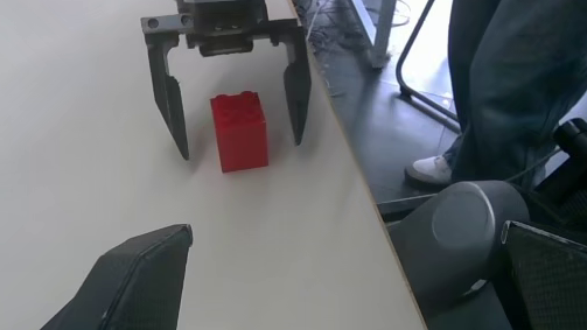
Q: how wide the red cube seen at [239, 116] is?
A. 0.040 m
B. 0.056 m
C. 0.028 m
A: C
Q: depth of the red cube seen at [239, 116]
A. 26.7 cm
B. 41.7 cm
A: A
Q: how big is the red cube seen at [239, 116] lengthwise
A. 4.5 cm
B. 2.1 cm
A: A
